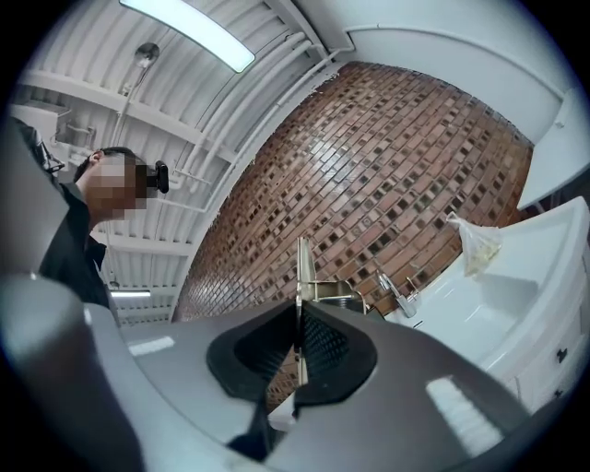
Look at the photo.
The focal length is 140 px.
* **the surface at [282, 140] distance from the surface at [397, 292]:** 52.3 inches
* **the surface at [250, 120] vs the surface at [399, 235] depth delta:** 29.6 inches
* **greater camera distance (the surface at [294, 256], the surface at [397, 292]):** the surface at [294, 256]
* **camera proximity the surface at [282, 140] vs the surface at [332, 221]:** the surface at [332, 221]
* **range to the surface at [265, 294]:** 36.7 inches
